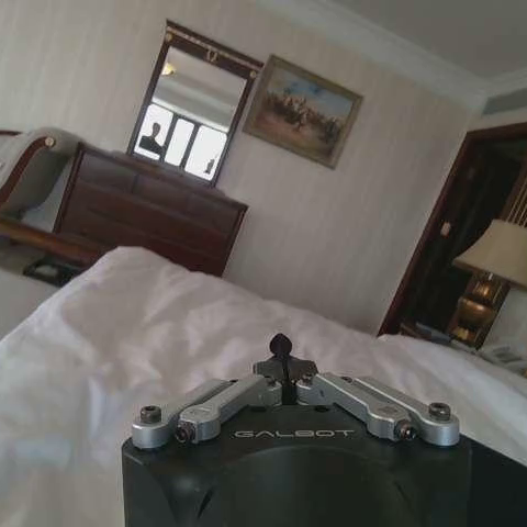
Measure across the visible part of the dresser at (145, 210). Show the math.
True span ≈ 112.6 cm
Opposite edges: (67, 187), (235, 238)
Span in pixels = √((235 − 67)² + (238 − 187)²) = 176 px
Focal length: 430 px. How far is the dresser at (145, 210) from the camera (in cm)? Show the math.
Depth = focal length × true span / span in pixels = 430 × 112.6 / 176 = 275.1 cm
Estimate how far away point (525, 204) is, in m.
2.689
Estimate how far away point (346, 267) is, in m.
3.680
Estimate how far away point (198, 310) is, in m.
1.075
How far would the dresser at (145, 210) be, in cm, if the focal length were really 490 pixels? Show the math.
Depth = focal length × true span / span in pixels = 490 × 112.6 / 176 = 313.5 cm
